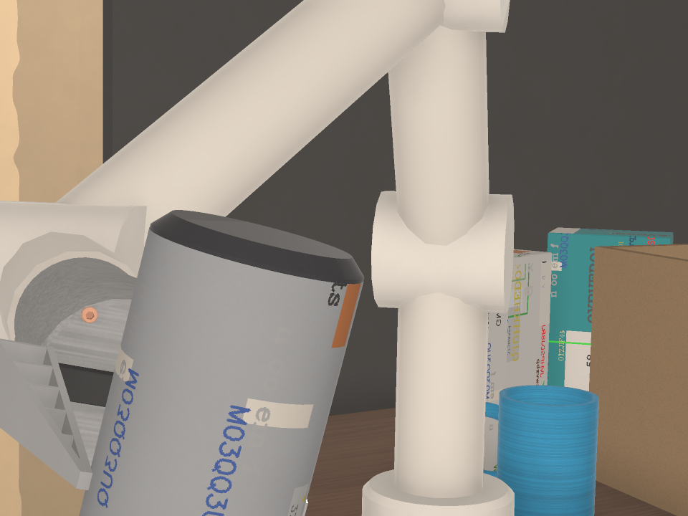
Measured from the camera, point <503, 244> sits behind point <234, 66> by 13.5 cm.
Along the camera's viewing axis, the mug near <547, 448> is 81.9 cm out.
Point <36, 209> appears at a camera distance of 54.4 cm.
In this image, the depth of point <48, 370> is roughly 37.0 cm.
Point <349, 71> is at a depth of 61.4 cm.
